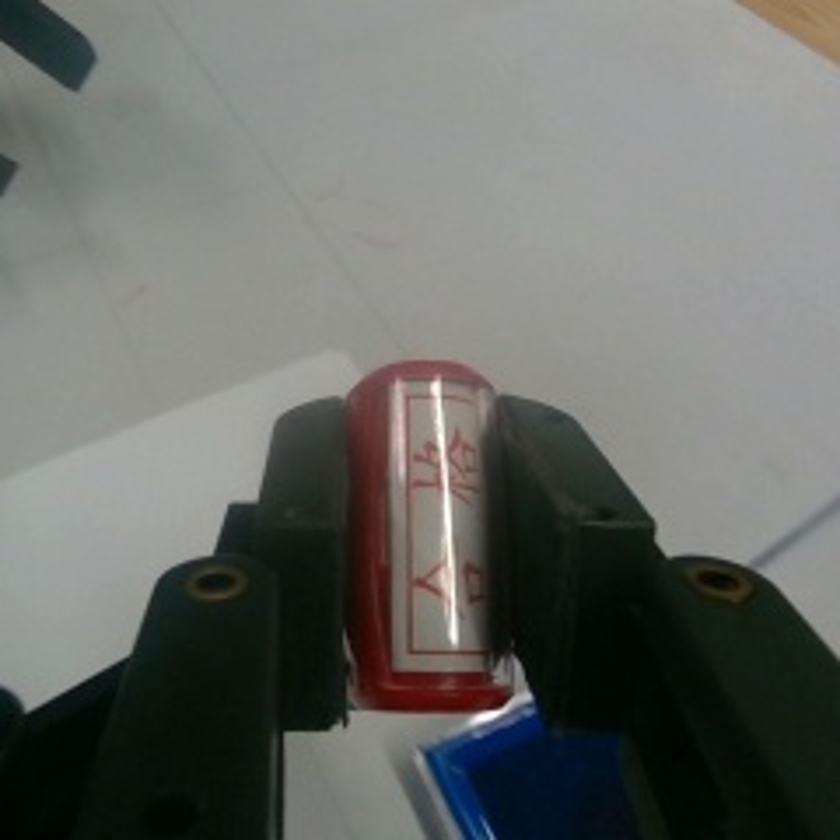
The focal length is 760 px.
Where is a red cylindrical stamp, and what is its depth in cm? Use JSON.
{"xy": [428, 642], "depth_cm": 8.4}
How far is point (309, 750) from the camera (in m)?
0.21
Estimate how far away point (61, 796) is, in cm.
6.4
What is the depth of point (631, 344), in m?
0.29
